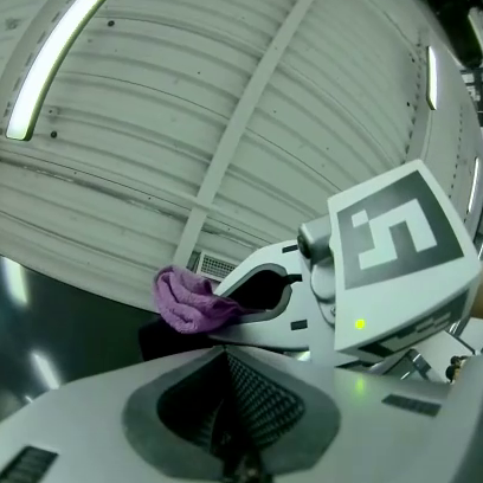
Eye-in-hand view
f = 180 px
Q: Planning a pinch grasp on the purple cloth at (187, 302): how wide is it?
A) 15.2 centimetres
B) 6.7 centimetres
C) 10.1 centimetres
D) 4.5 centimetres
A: D
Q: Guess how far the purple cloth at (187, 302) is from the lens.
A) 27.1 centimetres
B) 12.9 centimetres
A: B
